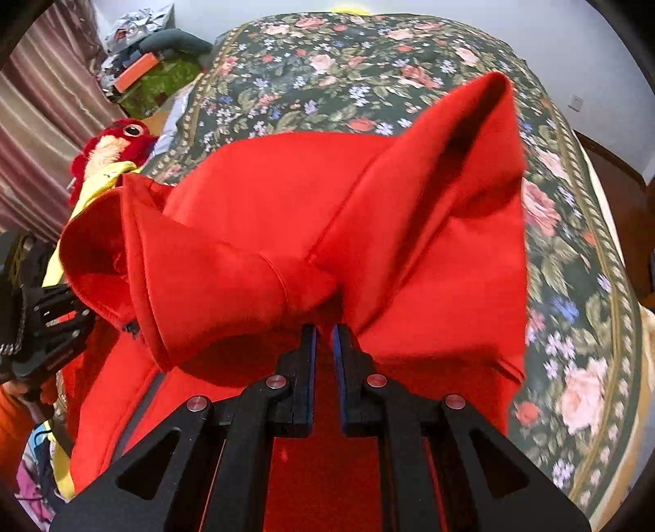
need distance the surface at [337, 116] to the surface at [446, 200]
Answer: ~0.137m
how far away is the surface at [455, 226] from the surface at [294, 186]
Answer: ~0.101m
Estimate the camera's range to the surface at [455, 226].
Answer: ~0.129m
From where the camera is, is the surface at [294, 186] the more distant one compared to the surface at [337, 116]? Reply YES or NO.
Answer: NO
Range to the surface at [474, 271]?
Answer: ~0.120m
Depth reading at the surface at [461, 334]?
Answer: ~0.112m
How far away from the viewer does the surface at [446, 200] sit?
Answer: ~0.125m
